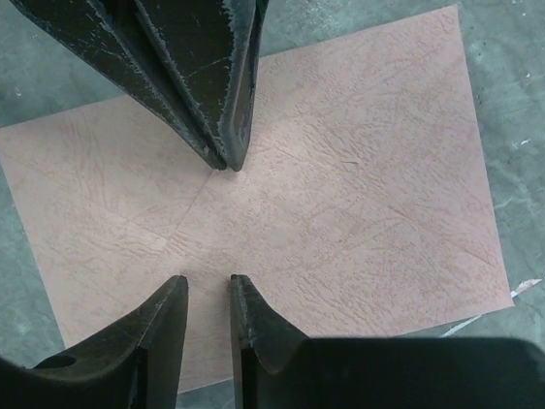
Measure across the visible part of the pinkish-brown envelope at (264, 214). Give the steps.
Real span ~ 16.5 cm
Edge pixels: (41, 275), (482, 155)
Span in pixels = sqrt((482 - 41)**2 + (275 - 155)**2) = 457 px
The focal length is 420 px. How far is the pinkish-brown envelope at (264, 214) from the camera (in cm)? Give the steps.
Distance = focal length * real span / span in pixels = 420 * 16.5 / 457 = 15.2 cm
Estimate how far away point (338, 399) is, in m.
0.031
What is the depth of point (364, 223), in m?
0.151
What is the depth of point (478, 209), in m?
0.152
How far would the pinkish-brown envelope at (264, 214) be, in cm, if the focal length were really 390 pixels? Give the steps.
Distance = focal length * real span / span in pixels = 390 * 16.5 / 457 = 14.1 cm
